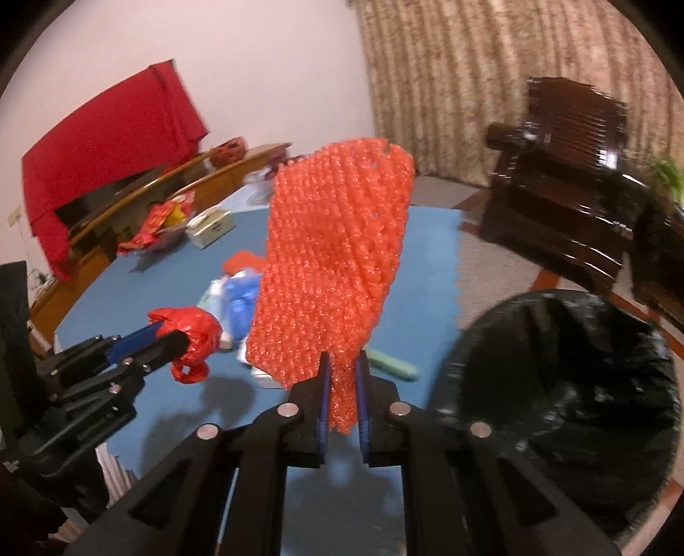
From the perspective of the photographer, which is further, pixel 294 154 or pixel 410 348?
pixel 294 154

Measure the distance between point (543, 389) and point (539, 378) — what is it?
24 millimetres

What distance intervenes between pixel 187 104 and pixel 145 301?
125.2 centimetres

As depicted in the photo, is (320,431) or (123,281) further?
(123,281)

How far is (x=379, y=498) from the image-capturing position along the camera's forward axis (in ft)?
0.58

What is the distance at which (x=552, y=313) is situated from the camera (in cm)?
26.4

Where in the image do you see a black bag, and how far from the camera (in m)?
(555,393), 0.281 m

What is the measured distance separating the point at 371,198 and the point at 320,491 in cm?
23.8

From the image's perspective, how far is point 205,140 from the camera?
1413mm

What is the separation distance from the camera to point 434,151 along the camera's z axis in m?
2.02

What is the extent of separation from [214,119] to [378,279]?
1951mm

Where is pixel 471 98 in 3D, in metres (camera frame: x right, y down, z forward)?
(1.016, -1.515, 1.456)

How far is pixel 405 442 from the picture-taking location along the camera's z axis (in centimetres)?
6.4

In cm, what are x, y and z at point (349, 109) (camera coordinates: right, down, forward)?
(7.3, -172.1, 204.8)

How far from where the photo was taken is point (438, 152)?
2.00 meters

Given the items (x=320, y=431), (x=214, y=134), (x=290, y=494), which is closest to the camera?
(x=320, y=431)

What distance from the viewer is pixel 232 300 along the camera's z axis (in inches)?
12.80

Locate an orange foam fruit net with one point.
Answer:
(333,265)

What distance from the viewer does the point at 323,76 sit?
172.1 cm
